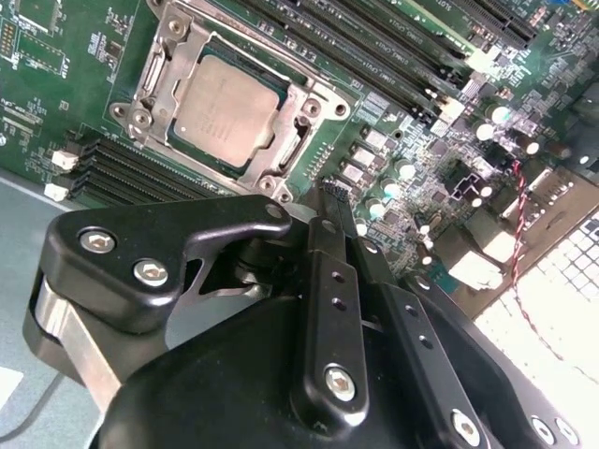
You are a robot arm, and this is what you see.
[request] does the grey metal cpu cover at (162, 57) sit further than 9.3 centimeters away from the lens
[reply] Yes
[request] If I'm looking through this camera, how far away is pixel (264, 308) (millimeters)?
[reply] 84 millimeters from the camera.
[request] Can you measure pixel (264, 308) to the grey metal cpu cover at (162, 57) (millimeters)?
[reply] Roughly 134 millimeters in a straight line.
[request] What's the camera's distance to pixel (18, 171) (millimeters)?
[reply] 202 millimeters from the camera.
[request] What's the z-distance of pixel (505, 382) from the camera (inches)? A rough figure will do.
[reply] Roughly 3 inches from the viewpoint.
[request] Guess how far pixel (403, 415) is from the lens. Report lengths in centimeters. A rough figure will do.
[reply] Depth: 7 centimeters.
